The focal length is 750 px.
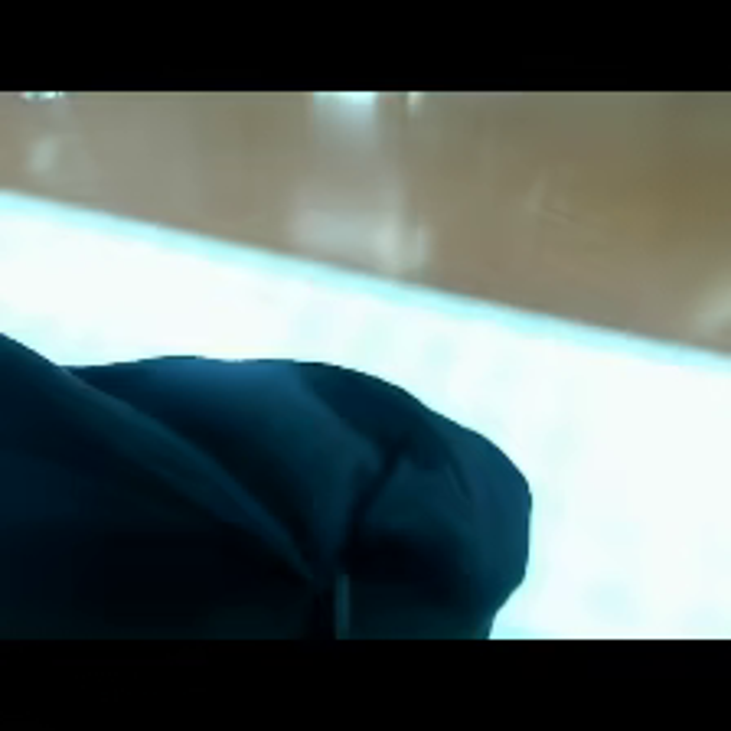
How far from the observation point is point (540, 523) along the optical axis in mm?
679

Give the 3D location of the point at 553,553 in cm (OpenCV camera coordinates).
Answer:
(21.0, 13.1, 66.7)

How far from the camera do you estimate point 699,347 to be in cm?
74.6

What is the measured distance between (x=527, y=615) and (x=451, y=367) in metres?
0.259

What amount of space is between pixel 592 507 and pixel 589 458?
50 mm

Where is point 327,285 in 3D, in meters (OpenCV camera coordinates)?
(0.011, -0.130, 0.802)

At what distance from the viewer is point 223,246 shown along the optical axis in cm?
82.3

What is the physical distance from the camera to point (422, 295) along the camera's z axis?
2.657 feet

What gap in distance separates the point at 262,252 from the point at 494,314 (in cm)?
25.9

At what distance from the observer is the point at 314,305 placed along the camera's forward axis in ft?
2.615

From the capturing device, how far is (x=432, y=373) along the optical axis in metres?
0.769

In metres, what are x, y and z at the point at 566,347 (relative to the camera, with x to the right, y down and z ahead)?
(0.258, -0.061, 0.776)

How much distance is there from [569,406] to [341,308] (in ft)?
0.832

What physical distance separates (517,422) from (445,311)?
0.151m

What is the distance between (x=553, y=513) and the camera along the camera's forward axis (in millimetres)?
684

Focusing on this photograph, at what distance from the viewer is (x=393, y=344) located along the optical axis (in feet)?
2.586

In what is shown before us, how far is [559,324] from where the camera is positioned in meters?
0.784

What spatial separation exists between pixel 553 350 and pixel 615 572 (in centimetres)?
23.6
